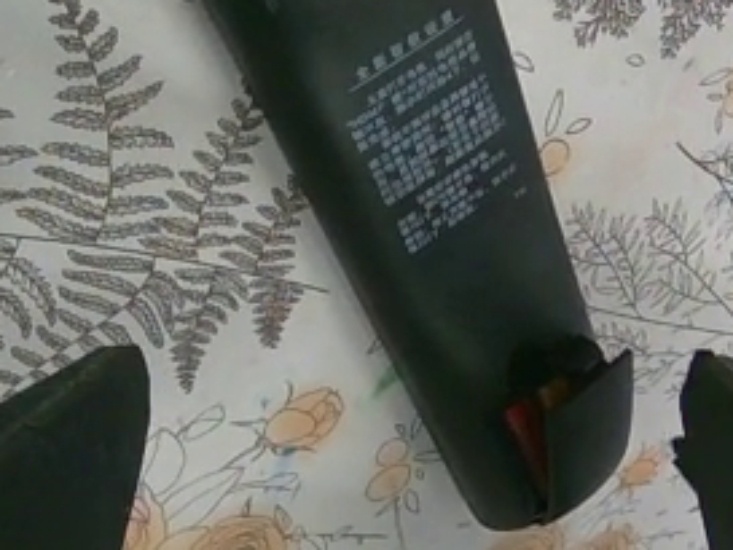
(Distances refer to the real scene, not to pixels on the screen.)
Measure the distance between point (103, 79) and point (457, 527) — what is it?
0.171m

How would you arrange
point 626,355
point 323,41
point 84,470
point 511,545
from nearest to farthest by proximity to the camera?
point 84,470, point 323,41, point 626,355, point 511,545

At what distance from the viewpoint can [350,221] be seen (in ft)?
0.641

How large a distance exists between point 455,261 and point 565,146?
44 millimetres

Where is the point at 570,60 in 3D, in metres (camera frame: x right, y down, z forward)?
(0.043, -0.046, 0.220)

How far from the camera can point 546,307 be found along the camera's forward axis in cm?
23.2

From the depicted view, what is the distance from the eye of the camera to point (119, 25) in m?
0.167

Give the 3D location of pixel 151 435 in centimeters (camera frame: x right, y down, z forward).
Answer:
(-4.3, 3.2, 21.7)

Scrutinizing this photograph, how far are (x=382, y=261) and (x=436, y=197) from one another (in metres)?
0.016

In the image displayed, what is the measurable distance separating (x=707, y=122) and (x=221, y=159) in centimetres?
12.9

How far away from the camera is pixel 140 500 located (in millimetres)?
224

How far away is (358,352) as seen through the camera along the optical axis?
23.4cm

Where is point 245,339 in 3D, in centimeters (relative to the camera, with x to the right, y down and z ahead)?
(-2.4, 1.3, 21.5)

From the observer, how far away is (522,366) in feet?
0.771

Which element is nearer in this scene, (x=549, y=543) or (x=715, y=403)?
(x=715, y=403)

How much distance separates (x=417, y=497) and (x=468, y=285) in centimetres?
8.1

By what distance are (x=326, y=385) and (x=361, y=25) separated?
0.300 ft

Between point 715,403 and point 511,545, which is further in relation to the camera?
point 511,545

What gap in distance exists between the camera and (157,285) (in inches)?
7.76

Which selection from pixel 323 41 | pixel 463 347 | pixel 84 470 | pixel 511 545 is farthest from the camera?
pixel 511 545

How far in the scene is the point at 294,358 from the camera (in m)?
0.225

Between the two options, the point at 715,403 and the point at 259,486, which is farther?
the point at 259,486

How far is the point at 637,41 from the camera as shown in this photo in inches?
8.97
